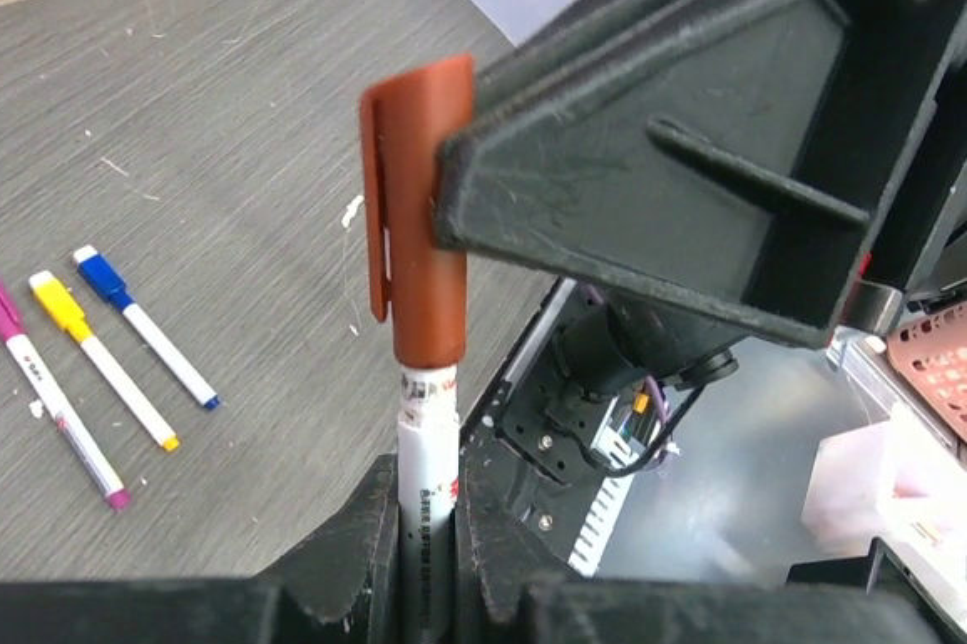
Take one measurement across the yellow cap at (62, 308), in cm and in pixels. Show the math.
Physical span ~ 4.0 cm
Edge pixels: (36, 275), (86, 338)
Span in pixels = sqrt((86 - 36)**2 + (338 - 275)**2) = 80 px
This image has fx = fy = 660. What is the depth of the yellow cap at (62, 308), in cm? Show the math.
Distance = focal length * physical span / span in pixels = 660 * 4.0 / 80 = 33.0 cm
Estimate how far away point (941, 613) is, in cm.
50.6
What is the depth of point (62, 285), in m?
0.35
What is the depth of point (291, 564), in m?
0.09
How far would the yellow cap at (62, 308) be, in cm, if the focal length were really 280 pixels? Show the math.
Distance = focal length * physical span / span in pixels = 280 * 4.0 / 80 = 14.0 cm
